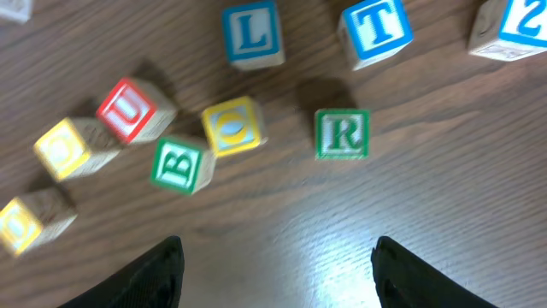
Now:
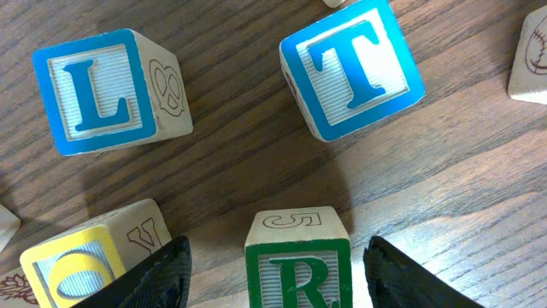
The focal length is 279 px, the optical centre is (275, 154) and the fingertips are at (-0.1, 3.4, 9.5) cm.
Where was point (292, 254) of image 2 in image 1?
[340, 116]
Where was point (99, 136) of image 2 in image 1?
[250, 52]
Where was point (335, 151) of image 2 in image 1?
[363, 78]
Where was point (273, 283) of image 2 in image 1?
[328, 131]
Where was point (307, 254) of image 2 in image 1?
[348, 115]
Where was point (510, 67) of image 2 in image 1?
[469, 35]
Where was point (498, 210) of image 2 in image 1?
[458, 120]
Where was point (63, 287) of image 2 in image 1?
[223, 129]
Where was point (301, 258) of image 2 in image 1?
[344, 118]
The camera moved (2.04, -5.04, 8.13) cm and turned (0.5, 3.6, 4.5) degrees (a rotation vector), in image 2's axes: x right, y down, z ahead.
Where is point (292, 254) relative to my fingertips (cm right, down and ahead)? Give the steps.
Same point in image 1: (340, 116)
Lens distortion: small
With the camera's turn undone = (340, 116) rotated by (-0.5, -3.6, -4.5) degrees = (319, 115)
Shift in y = 115 - 254 = -139 px
Pixels from centre = 115 - 154 = -39 px
Depth = (focal length * move down - pixels from centre * move ahead) / shift = (279 * (-5.04) - (-39) * 8.13) / (-139) = (-1406.16 - (-317.07)) / (-139) = -1089.09 / (-139) = 7.8 cm
Right of the camera = (x - centre x) * depth / focal length = (292 - 275) * 7.8 / 279 = 0.5 cm
Down from the camera = (y - centre y) * depth / focal length = (254 - 154) * 7.8 / 279 = 2.8 cm
From the fingertips = (right, down, depth) - fingertips = (0.5, 2.8, 7.8) - (-0.1, 3.4, 9.5) = (0.6, -0.6, -1.7) cm
Would closing now pinch that exact spot? maybe
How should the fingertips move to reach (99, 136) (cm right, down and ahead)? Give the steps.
Same point in image 1: (250, 52)
Lens distortion: small
With the camera's turn undone = (250, 52) rotated by (-0.5, -3.6, -4.5) degrees = (224, 57)
Shift in x = 224 - 99 = 125 px
Pixels from centre = 224 - 275 = -51 px
Depth = (focal length * move right - pixels from centre * move ahead) / shift = (279 * 2.04 - (-51) * 8.13) / 125 = (569.16 - (-414.63)) / 125 = 983.79 / 125 = 7.9 cm
Right of the camera = (x - centre x) * depth / focal length = (99 - 275) * 7.9 / 279 = -5.0 cm
Down from the camera = (y - centre y) * depth / focal length = (136 - 154) * 7.9 / 279 = -0.5 cm
From the fingertips = (right, down, depth) - fingertips = (-5.0, -0.5, 7.9) - (-0.1, 3.4, 9.5) = (-4.9, -3.9, -1.6) cm
Would closing now pinch that exact spot? no
